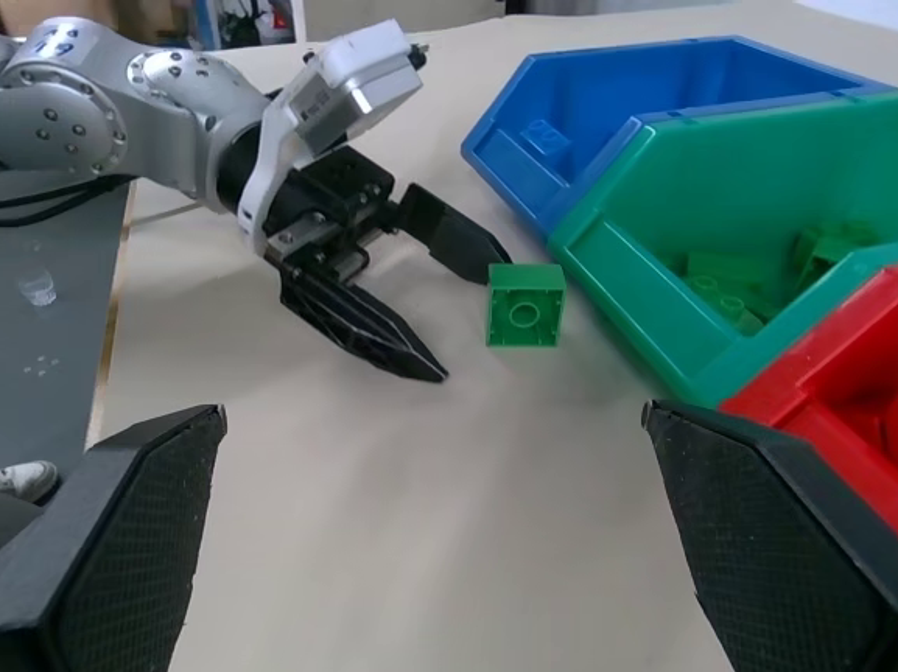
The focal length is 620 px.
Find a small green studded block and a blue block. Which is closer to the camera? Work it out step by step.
Small green studded block: pixel (526, 291), depth ~ 26.4 cm
Blue block: pixel (570, 109), depth ~ 37.5 cm
Comparison: 26.4 < 37.5
Closer: small green studded block
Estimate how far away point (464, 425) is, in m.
0.249
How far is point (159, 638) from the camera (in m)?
0.074
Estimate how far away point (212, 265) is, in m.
0.346
